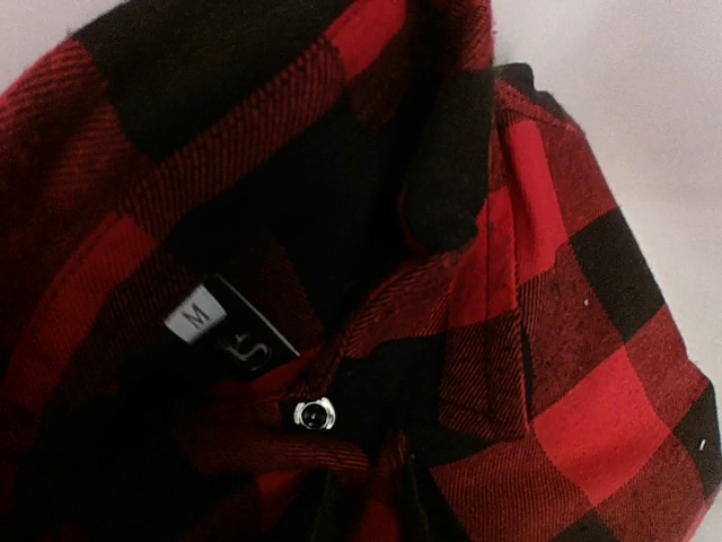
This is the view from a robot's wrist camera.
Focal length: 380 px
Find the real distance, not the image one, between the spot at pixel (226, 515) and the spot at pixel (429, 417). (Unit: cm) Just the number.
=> 5.9
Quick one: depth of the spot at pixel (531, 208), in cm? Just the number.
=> 10.7
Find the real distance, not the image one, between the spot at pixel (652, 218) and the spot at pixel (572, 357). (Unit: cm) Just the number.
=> 13.6
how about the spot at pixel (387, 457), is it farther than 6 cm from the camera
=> Yes
